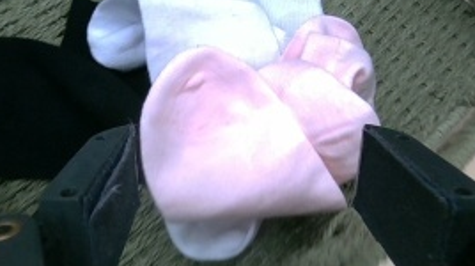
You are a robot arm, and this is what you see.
1. need width of the sock at pixel (234, 171)
Tell me briefly.
About 7.7 cm, judging by the image.
2. What distance separates the sock at pixel (234, 171) from the camera? Tell me briefly.
Close to 17.6 cm.
